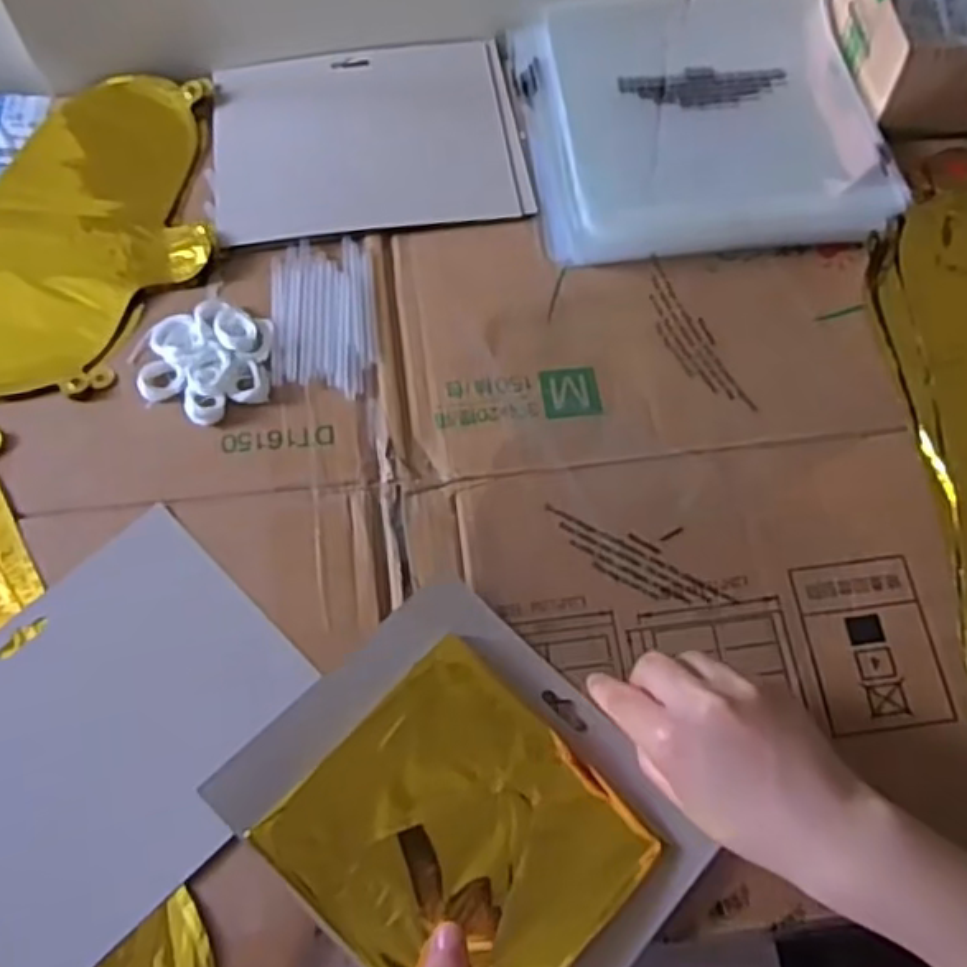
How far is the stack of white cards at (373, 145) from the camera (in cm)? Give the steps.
Edge pixels: (212, 157), (516, 126)
Physical size: about 20.6 cm
Size in pixels = sqrt((516 - 212)^2 + (157 - 126)^2) = 306 px
Focal length: about 950 px
Depth = focal length * physical size / size in pixels = 950 * 20.6 / 306 = 64.0 cm
